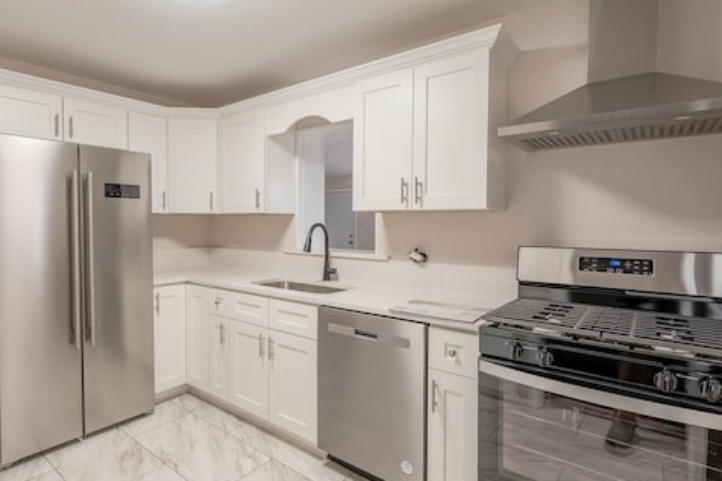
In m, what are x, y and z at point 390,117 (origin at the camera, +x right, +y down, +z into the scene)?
(0.15, -0.69, 2.41)

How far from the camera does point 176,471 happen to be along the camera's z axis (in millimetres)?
2250

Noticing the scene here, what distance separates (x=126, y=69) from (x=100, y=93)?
0.95ft

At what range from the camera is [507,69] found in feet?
7.65

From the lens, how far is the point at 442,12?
2.33 meters

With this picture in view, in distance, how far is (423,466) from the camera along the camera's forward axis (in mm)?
2050

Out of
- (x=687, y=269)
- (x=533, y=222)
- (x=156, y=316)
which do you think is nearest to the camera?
(x=687, y=269)

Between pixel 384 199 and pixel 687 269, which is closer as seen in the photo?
pixel 687 269

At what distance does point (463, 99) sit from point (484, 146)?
10.4 inches

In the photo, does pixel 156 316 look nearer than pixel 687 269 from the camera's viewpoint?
No

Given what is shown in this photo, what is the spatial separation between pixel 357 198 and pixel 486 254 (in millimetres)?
787

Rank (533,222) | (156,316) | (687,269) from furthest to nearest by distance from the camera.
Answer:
(156,316)
(533,222)
(687,269)

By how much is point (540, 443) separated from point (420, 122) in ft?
5.08

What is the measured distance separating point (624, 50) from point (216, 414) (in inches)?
122

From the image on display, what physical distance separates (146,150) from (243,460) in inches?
90.0

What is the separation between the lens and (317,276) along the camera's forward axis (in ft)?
10.4

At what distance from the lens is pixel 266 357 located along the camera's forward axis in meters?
2.65

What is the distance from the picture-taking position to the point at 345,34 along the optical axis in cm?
254

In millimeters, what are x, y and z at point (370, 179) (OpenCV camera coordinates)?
(46, -355, 2506)

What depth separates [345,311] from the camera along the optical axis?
226cm

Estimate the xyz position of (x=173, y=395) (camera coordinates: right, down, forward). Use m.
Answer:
(-1.43, 1.17, 3.13)

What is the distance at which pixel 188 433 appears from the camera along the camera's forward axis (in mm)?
2649

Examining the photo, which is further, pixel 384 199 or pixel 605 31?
pixel 384 199
